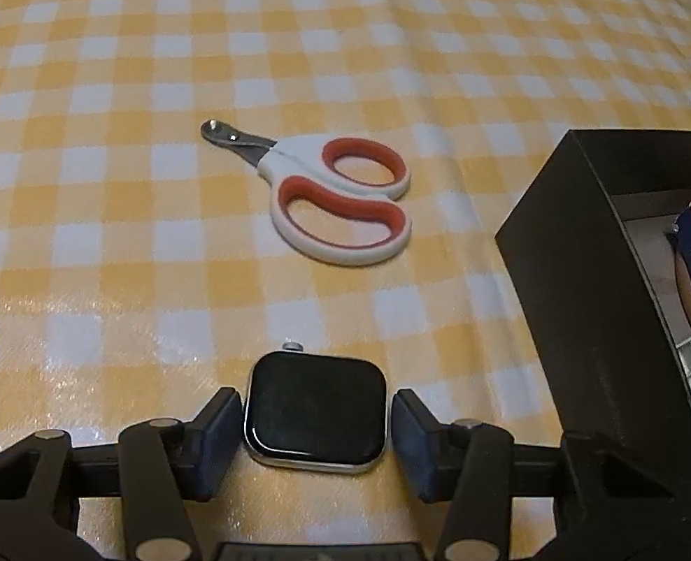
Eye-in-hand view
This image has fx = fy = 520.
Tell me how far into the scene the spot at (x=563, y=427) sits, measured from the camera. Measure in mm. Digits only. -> 184
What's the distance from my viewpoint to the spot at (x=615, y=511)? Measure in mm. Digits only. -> 66
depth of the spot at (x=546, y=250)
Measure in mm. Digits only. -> 185
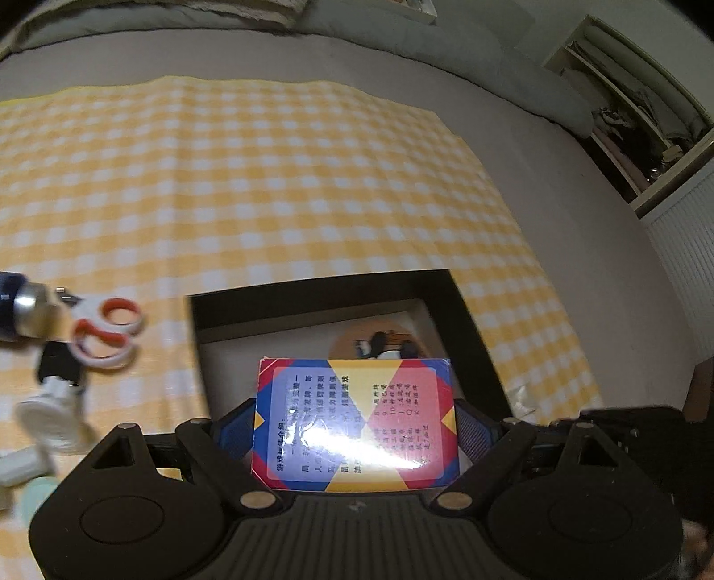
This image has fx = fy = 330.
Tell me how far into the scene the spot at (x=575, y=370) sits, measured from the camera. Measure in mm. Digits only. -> 392
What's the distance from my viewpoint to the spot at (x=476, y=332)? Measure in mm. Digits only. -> 244
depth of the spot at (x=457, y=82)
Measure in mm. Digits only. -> 776
